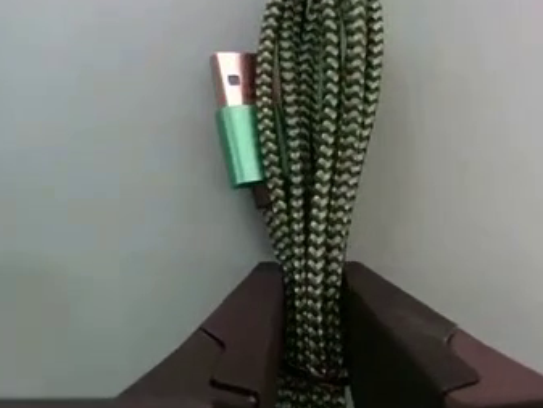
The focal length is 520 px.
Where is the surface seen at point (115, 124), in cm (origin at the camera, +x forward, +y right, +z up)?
(11.7, -3.5, 1.8)

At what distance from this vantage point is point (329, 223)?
0.100m

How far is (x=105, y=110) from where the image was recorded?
0.117m

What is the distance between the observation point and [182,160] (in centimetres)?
11.6

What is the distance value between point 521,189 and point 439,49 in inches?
1.44

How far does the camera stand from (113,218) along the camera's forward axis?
114 mm

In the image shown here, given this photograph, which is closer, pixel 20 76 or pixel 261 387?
pixel 261 387

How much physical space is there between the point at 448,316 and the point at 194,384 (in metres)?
0.071

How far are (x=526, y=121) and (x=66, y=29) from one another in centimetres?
10.7

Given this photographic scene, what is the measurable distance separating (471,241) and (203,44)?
0.243 ft

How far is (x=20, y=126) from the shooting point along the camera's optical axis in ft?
0.385

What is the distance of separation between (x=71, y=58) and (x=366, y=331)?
88 mm

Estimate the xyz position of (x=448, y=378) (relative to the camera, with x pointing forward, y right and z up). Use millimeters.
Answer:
(63, 21, -21)

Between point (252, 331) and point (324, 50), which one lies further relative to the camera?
point (324, 50)

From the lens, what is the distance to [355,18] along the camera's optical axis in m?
0.102

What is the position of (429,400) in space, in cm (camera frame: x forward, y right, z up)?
(6.5, 2.0, -2.4)

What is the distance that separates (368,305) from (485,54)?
70mm

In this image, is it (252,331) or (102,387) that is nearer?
(252,331)

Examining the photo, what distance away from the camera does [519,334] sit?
0.112m

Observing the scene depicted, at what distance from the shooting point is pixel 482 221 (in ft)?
0.378

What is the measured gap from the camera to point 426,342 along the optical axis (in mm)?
72
